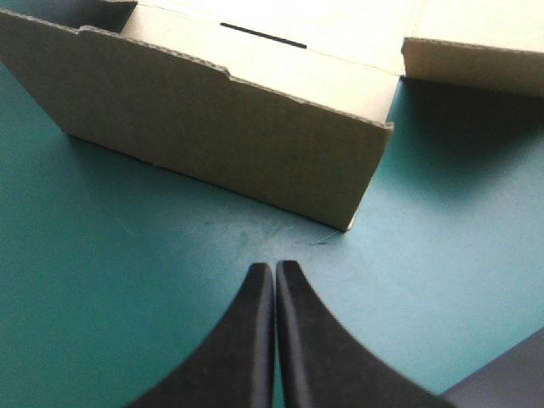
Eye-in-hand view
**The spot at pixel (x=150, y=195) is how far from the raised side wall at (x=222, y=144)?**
0.071 m

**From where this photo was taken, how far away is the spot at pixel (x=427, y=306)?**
0.211 m

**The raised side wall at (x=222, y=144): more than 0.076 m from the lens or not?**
Yes

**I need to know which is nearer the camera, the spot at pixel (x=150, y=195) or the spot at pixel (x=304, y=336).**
The spot at pixel (x=304, y=336)

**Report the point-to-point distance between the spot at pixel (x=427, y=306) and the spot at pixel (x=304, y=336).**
0.154 m

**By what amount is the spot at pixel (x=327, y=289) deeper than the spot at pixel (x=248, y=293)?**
0.120 m

